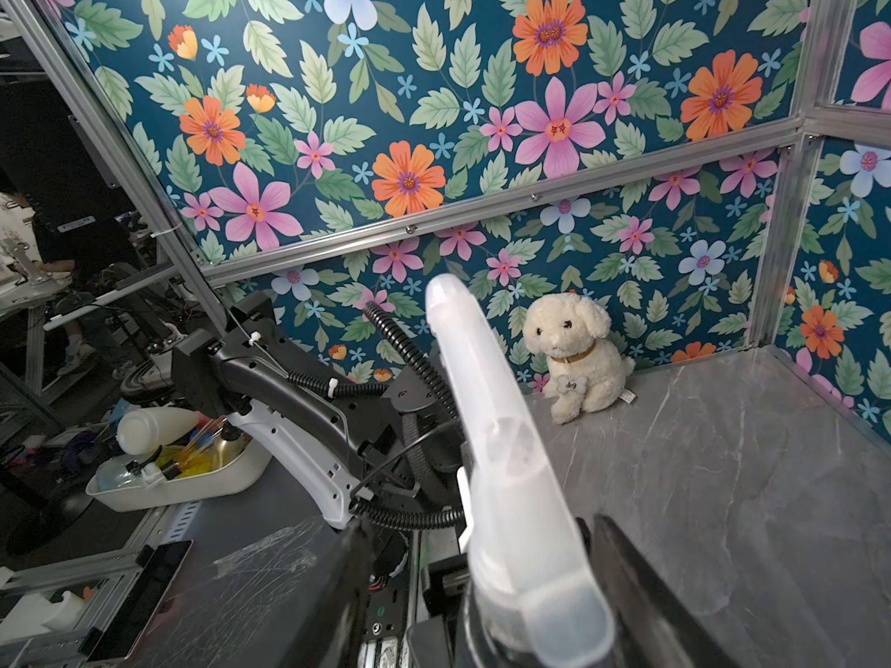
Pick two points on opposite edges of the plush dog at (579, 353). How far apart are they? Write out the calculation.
Real size ≈ 21.8 cm
Edges: (558, 293), (600, 409)
Size in the image = √((600 − 558)² + (409 − 293)²) = 123 px
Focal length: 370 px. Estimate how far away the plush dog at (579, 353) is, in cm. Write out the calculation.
Distance = focal length × real size ÷ size in the image = 370 × 21.8 ÷ 123 = 65.6 cm
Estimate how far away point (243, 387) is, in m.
0.38
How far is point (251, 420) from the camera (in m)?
0.43
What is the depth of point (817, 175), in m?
0.59
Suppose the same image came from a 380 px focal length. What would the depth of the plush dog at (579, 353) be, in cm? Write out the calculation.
Distance = focal length × real size ÷ size in the image = 380 × 21.8 ÷ 123 = 67.3 cm
